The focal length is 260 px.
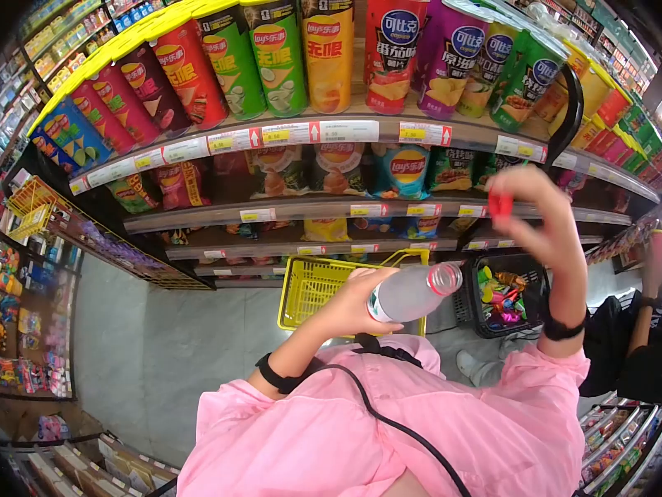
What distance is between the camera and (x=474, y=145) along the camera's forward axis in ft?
1.69

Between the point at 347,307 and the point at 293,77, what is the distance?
32.7 centimetres

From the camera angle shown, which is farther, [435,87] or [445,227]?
[445,227]

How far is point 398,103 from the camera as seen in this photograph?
1.130ft

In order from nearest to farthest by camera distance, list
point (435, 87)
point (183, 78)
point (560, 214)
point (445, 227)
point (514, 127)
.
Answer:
point (560, 214)
point (183, 78)
point (435, 87)
point (514, 127)
point (445, 227)

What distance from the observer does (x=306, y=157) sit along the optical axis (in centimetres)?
59.5

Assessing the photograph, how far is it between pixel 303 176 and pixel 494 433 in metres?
0.60

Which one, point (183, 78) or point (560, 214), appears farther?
point (183, 78)

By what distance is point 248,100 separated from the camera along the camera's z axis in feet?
1.12

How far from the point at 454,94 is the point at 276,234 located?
72.1 cm

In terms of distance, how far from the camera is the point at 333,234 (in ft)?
2.76

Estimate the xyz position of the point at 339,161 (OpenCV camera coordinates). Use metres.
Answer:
(0.018, -0.191, 0.537)

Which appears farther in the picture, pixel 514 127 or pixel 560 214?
pixel 514 127

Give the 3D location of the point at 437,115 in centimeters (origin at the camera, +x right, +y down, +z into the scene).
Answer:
(17.8, -22.5, 36.0)

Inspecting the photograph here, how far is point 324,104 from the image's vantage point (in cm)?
34.8

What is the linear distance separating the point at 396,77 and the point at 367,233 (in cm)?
60.8

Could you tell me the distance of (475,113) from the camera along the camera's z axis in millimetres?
362

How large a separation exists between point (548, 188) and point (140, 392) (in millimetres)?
2143

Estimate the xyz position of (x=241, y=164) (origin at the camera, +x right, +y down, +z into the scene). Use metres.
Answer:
(-0.231, -0.217, 0.605)

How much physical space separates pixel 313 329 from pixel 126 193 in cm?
63.8

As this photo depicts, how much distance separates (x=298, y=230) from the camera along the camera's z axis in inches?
34.54

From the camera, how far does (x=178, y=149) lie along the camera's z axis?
1.240 ft

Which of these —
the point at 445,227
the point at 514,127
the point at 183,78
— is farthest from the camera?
the point at 445,227
